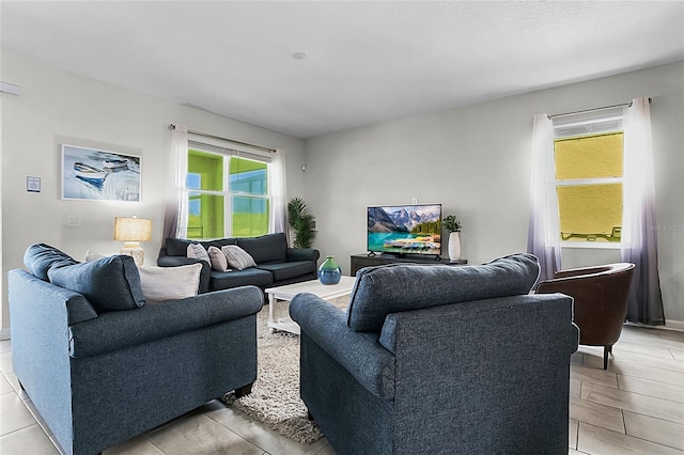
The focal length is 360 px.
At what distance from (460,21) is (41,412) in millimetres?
3623

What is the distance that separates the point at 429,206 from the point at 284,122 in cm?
254

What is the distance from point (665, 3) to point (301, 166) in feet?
16.6

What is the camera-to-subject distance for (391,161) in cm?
548

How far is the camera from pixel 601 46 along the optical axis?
3170 millimetres

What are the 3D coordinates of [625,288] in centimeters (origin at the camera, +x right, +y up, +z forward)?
(203, -44, 257)

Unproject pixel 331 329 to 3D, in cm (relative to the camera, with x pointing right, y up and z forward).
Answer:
(-4, -40, 140)

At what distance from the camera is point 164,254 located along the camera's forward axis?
4.44m

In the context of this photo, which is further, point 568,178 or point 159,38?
point 568,178

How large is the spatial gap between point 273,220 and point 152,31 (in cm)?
343

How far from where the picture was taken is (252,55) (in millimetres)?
3305

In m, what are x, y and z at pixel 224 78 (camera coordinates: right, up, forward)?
(-1.26, 1.60, 3.85)

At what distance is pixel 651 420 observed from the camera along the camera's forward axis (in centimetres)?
191

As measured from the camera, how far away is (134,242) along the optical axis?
13.5 ft

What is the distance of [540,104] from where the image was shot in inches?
167

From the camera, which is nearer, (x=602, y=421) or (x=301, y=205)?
(x=602, y=421)

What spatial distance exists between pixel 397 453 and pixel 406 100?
424 centimetres

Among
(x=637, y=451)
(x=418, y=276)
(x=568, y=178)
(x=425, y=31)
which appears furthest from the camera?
(x=568, y=178)

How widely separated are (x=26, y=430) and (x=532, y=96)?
5266mm

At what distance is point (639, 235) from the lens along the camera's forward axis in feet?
11.7

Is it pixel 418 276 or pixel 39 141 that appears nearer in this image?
pixel 418 276

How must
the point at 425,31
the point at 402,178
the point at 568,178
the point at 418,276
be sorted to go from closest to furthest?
1. the point at 418,276
2. the point at 425,31
3. the point at 568,178
4. the point at 402,178

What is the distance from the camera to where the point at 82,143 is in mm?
3801
